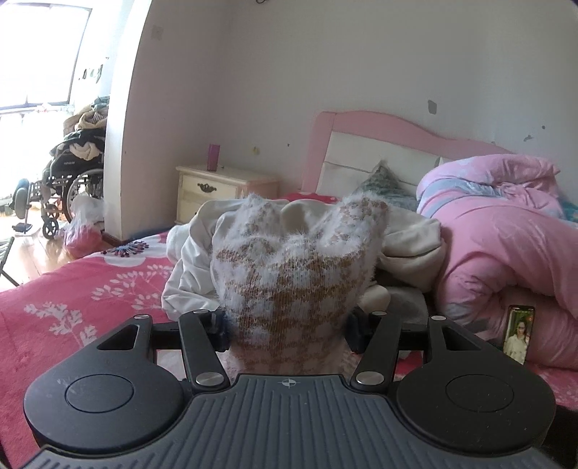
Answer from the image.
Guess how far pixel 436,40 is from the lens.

101.1 centimetres.

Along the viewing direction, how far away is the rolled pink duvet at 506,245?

39.3 centimetres.

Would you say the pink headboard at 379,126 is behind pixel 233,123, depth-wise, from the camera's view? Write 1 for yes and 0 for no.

0

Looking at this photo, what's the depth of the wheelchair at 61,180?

123.9 centimetres.

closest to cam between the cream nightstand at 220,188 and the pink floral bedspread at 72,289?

The pink floral bedspread.

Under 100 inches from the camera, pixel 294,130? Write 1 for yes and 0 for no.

1

